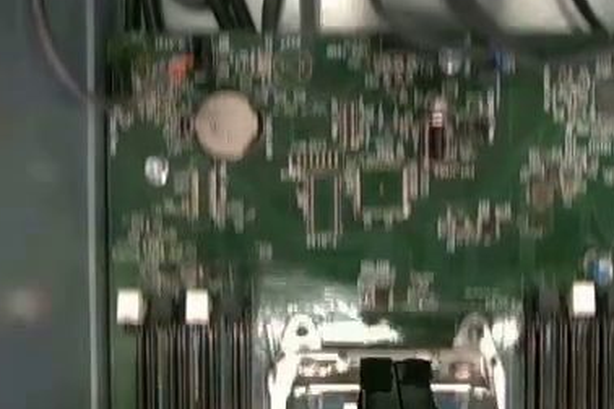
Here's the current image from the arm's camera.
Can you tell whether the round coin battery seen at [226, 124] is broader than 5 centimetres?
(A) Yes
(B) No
B
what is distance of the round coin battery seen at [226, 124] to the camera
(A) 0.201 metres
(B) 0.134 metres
A
